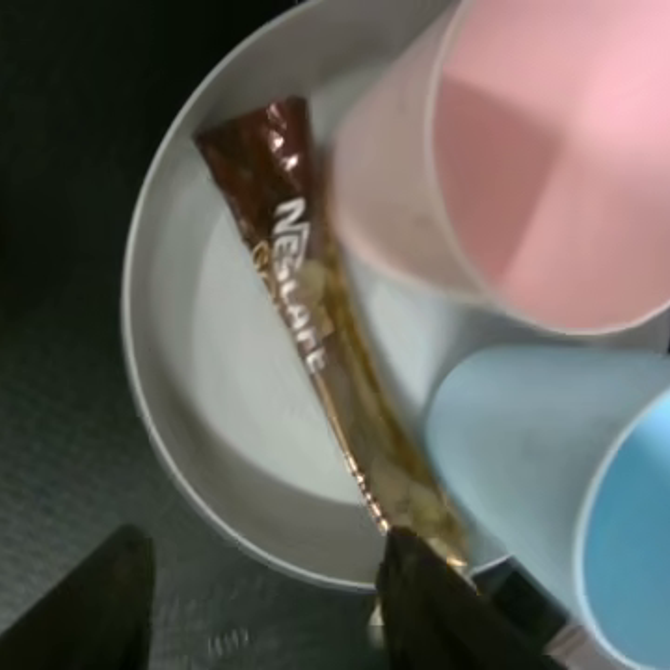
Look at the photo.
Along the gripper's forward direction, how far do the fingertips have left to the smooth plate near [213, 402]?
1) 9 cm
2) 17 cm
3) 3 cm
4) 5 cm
1
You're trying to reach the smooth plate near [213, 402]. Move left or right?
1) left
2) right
1
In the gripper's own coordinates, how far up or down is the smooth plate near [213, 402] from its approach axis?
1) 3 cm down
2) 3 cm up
1
